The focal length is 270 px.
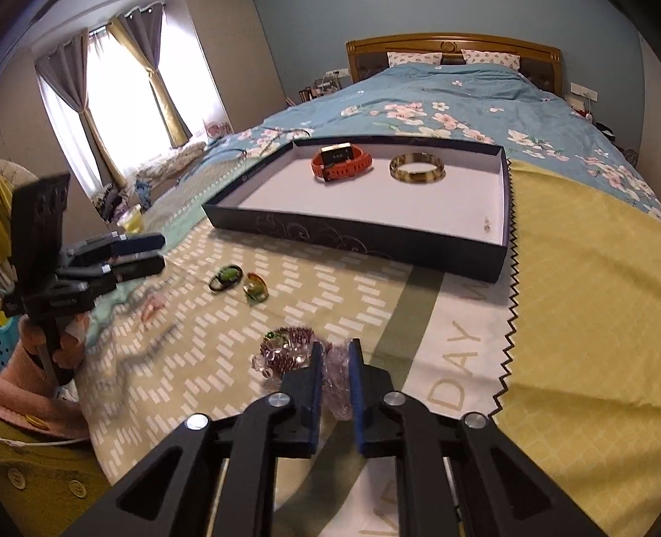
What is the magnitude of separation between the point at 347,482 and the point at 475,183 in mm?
273

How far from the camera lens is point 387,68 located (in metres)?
1.563

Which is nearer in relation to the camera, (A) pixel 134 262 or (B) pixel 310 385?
(B) pixel 310 385

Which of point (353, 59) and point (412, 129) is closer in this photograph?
point (412, 129)

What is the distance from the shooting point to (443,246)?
0.151 meters

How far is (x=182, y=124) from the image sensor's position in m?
1.985

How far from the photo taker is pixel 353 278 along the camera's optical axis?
18.2cm

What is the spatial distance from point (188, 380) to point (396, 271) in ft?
0.533

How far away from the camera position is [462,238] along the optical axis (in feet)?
0.457

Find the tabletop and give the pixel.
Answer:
(569, 331)

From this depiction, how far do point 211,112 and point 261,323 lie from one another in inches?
109.36

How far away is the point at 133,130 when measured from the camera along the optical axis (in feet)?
5.472

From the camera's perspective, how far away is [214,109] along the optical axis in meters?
2.078

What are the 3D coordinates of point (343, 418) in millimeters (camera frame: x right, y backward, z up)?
(5, -103, -66)

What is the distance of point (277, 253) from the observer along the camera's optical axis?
0.223 meters

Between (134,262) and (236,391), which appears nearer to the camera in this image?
(236,391)

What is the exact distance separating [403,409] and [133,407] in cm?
19.4

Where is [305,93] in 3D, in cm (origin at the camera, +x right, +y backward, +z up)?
(-24.2, -211.4, 168.0)
